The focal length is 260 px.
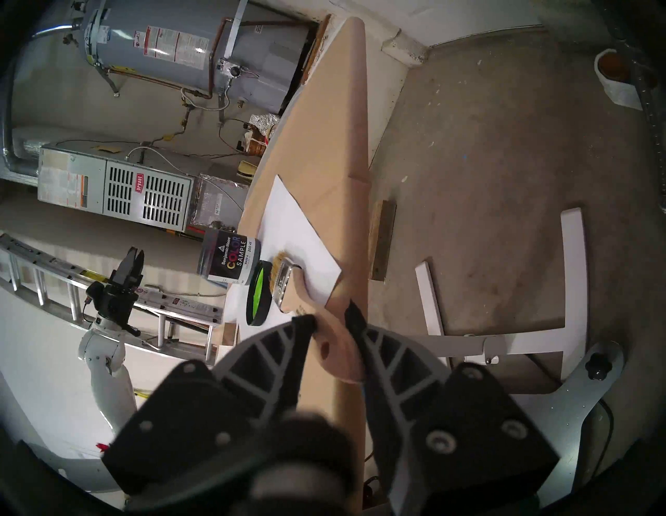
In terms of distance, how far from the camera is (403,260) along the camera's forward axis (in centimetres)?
119.0

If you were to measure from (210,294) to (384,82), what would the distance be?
183.6cm

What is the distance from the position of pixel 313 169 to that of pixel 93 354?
64.5cm

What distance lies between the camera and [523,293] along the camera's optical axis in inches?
26.90

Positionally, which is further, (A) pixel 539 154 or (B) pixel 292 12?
(B) pixel 292 12

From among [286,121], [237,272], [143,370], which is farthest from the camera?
[143,370]

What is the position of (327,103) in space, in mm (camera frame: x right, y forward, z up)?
(-3, 226, 136)

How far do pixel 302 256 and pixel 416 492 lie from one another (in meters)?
0.162

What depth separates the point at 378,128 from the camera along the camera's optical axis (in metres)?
1.608

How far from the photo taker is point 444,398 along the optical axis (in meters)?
0.062

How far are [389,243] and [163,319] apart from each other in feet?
4.496

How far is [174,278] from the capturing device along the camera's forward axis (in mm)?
1646

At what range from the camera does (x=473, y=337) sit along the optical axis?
0.681m

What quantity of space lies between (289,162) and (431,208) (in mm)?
936

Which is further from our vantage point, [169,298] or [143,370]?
[143,370]

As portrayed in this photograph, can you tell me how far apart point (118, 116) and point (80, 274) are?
4.224 ft

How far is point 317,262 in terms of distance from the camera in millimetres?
166

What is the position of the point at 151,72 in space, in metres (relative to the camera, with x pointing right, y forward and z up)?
(-1.137, 1.335, 1.131)

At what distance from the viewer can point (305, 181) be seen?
0.232 meters

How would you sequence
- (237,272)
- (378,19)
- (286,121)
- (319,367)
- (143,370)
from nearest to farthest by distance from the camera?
(319,367) → (237,272) → (286,121) → (378,19) → (143,370)

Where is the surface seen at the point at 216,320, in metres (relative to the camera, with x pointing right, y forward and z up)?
(-0.659, 1.424, -0.401)

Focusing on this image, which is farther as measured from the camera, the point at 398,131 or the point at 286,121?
the point at 398,131

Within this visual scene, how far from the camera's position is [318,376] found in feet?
0.436
